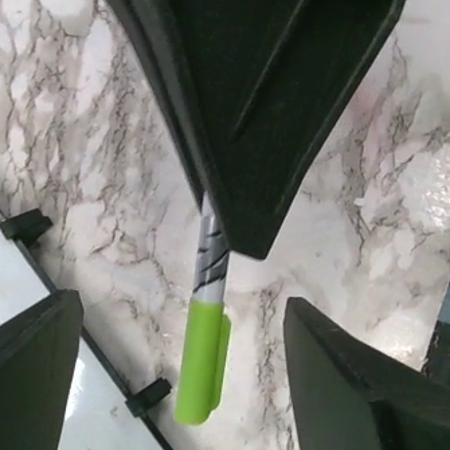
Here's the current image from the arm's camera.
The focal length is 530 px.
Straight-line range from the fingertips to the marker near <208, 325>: 1.6 centimeters.
